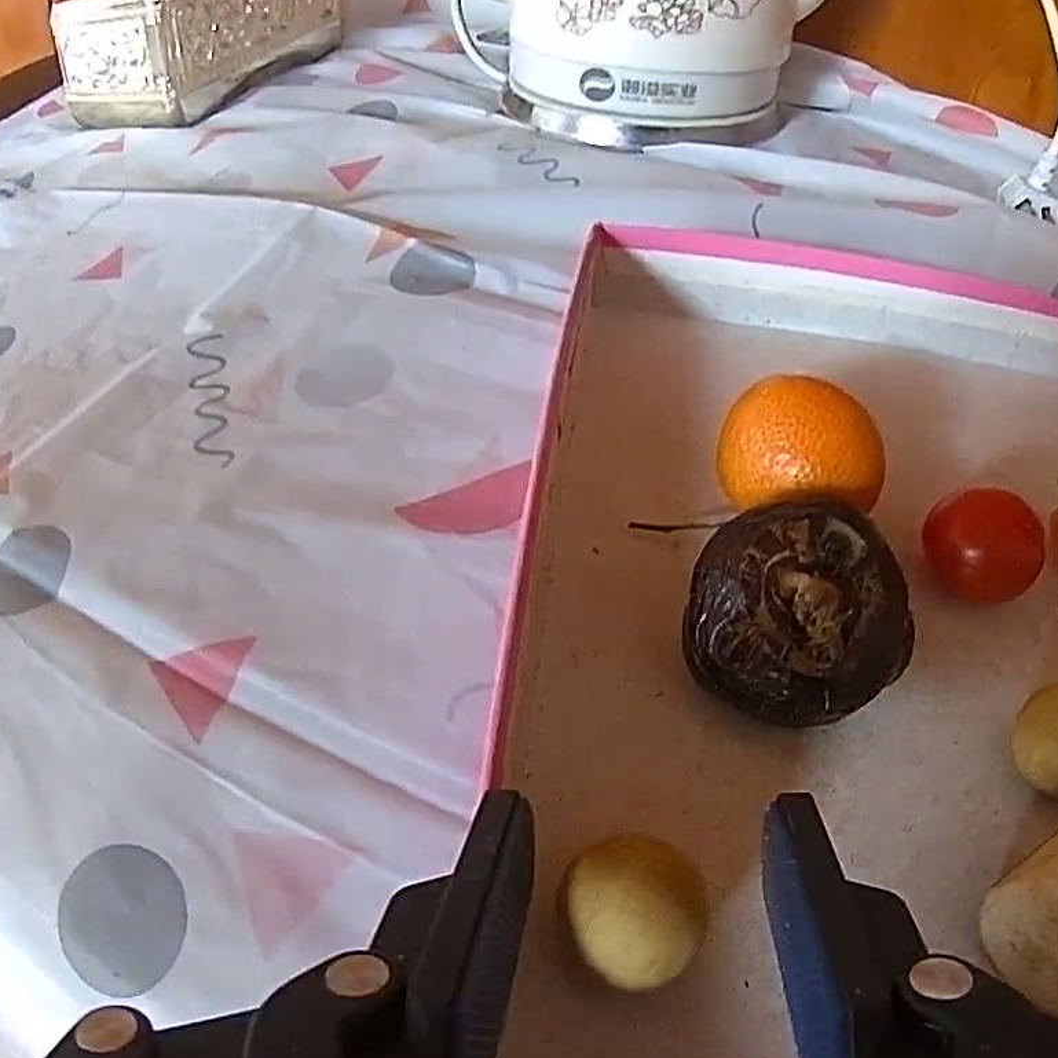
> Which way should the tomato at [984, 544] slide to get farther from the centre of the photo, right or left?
right
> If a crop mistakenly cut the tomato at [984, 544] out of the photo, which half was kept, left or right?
left
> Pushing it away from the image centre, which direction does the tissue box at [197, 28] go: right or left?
left
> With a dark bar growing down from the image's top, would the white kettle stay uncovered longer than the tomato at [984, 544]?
no
